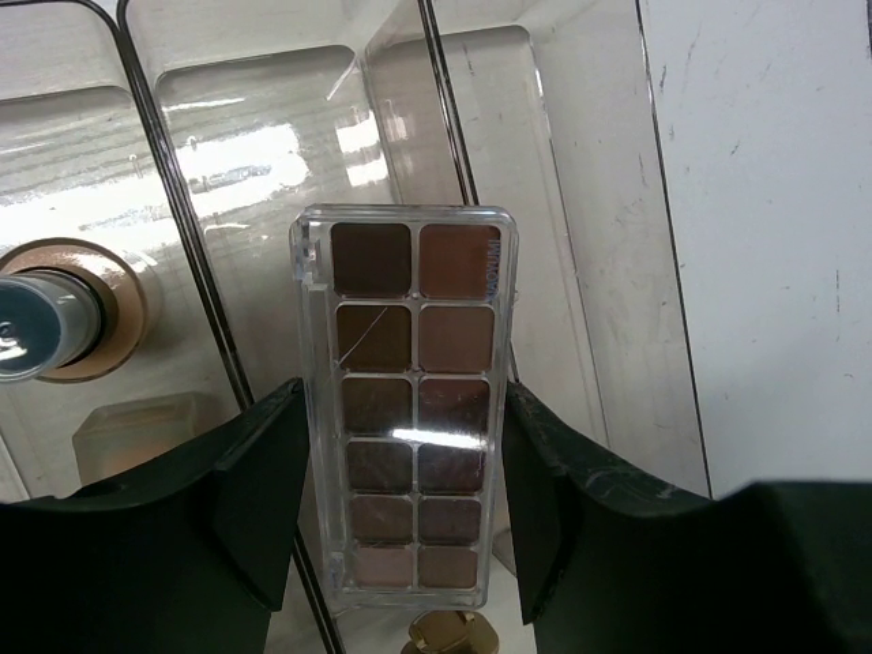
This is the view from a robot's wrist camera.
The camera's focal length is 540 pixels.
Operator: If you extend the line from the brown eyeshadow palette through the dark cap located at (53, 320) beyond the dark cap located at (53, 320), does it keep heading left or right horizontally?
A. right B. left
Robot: B
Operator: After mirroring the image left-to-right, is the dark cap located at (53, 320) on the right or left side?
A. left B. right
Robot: B
